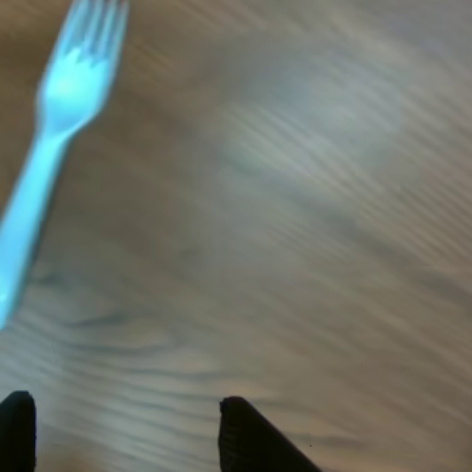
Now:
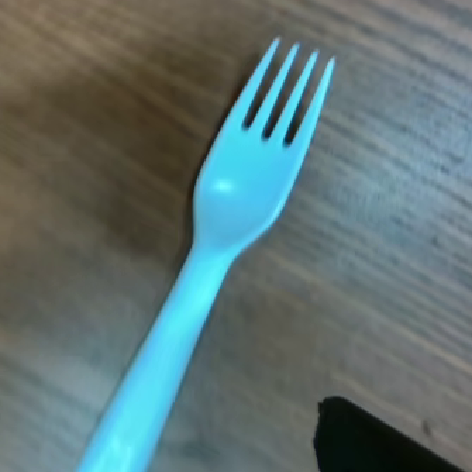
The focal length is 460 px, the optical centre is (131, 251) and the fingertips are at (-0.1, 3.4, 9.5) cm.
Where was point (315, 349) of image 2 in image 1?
[126, 203]
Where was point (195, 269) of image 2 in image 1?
[42, 147]
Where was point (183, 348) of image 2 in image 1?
[37, 203]
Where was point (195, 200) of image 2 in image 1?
[38, 101]
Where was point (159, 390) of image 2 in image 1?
[22, 234]
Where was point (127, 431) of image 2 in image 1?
[1, 265]
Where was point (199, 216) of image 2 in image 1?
[43, 111]
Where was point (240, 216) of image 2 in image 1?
[70, 110]
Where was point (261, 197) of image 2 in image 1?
[85, 97]
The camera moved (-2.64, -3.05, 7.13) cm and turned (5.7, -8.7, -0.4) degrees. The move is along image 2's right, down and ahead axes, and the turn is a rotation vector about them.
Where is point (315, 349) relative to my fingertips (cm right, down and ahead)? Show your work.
Match in image 1: (126, 203)
Lens distortion: small
Without the rotation = (126, 203) rotated by (-5.7, 8.7, 0.4) degrees = (196, 249)
Disparity in x = 196 - 315 = -119 px
Pixels from centre = 196 - 131 = 65 px
Depth = (focal length * move right - pixels from centre * move ahead) / disparity = (460 * (-2.64) - 65 * 7.13) / (-119) = (-1214.4 - 463.45) / (-119) = -1677.85 / (-119) = 14.1 cm
Right of the camera = (x - centre x) * depth / focal length = (315 - 131) * 14.1 / 460 = 5.6 cm
Down from the camera = (y - centre y) * depth / focal length = (349 - 251) * 14.1 / 460 = 3.0 cm
From the fingertips = (right, down, depth) - fingertips = (5.6, 3.0, 14.1) - (-0.1, 3.4, 9.5) = (5.7, -0.4, 4.6) cm
If I closed now, would that point be between the fingertips? no
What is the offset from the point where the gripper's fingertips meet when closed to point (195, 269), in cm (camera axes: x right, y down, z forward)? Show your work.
Match in image 1: (42, 147)
Lens distortion: small
Without the rotation = (42, 147) rotated by (-5.7, 8.7, 0.4) degrees = (114, 195)
Disparity in x = 114 - 195 = -81 px
Pixels from centre = 114 - 131 = -17 px
Depth = (focal length * move right - pixels from centre * move ahead) / disparity = (460 * (-2.64) - (-17) * 7.13) / (-81) = (-1214.4 - (-121.21)) / (-81) = -1093.19 / (-81) = 13.5 cm
Right of the camera = (x - centre x) * depth / focal length = (195 - 131) * 13.5 / 460 = 1.9 cm
Down from the camera = (y - centre y) * depth / focal length = (269 - 251) * 13.5 / 460 = 0.5 cm
From the fingertips = (right, down, depth) - fingertips = (1.9, 0.5, 13.5) - (-0.1, 3.4, 9.5) = (2.0, -2.9, 4.0) cm
If I closed now, would that point be between the fingertips? no
